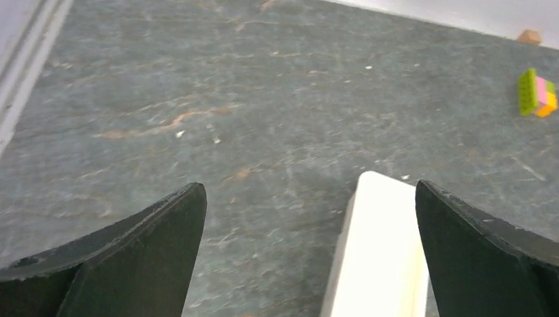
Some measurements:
(1) The point at (x=88, y=311) vs the point at (x=526, y=195): is the first one nearer the camera?
[A] Yes [B] No
Solution: [A]
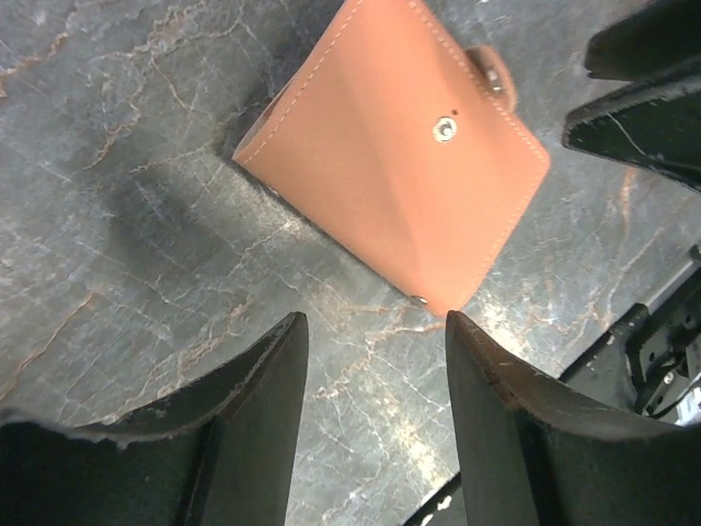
(2) The point at (x=225, y=500) vs the point at (x=504, y=50): is the first one nearer the camera?
[A] No [B] Yes
Solution: [B]
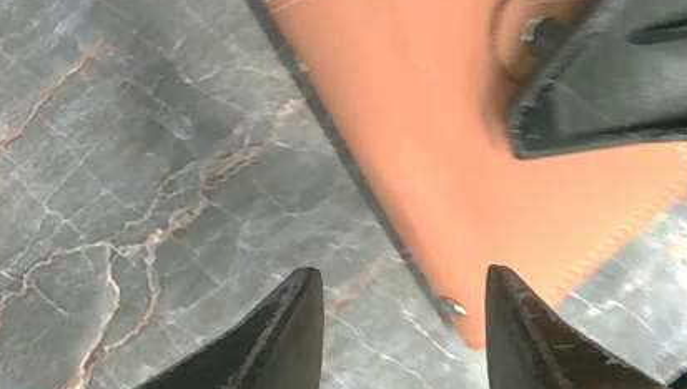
(3) The point at (x=298, y=326) vs the point at (x=140, y=113): is the first one nearer the camera?
[A] Yes [B] No
Solution: [A]
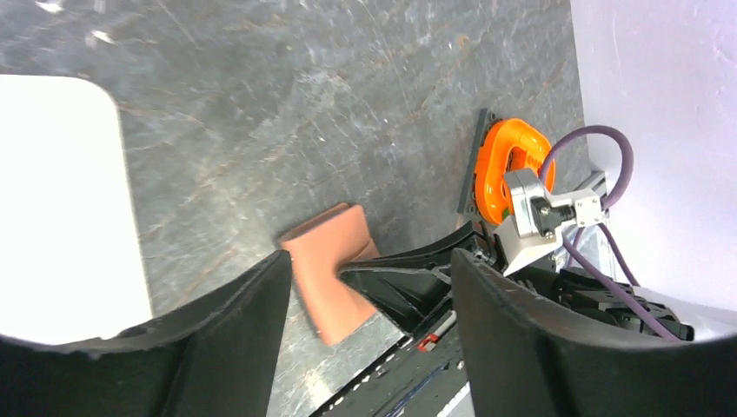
(4) The point at (x=190, y=294) vs the point at (x=446, y=92): is the first one nearer the camera?
[A] No [B] Yes
Solution: [B]
